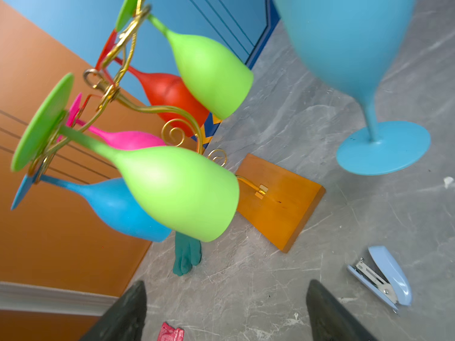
Report the 3D vector pointing from the gripper's fingertips to the small blue stapler. Axes: x right, y down, z forward. Units: inches.
(7.1, 2.5, 4.8)
vector from the fingertips to the teal glove, camera axes (x right, y down, z forward), in inches?
(-3.8, 4.6, 16.5)
